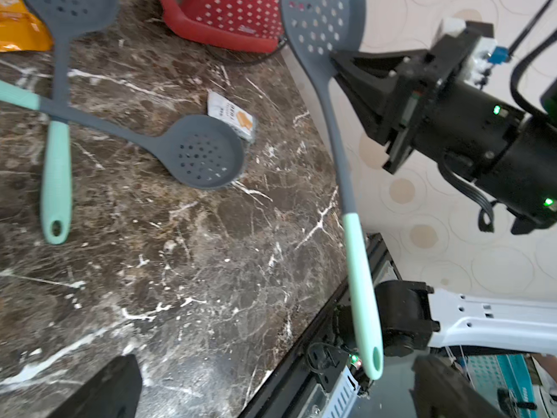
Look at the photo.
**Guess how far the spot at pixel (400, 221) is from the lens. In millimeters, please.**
701 millimeters.

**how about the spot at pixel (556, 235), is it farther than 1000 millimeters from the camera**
No.

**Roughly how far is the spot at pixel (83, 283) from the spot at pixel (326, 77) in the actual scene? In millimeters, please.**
280 millimeters.

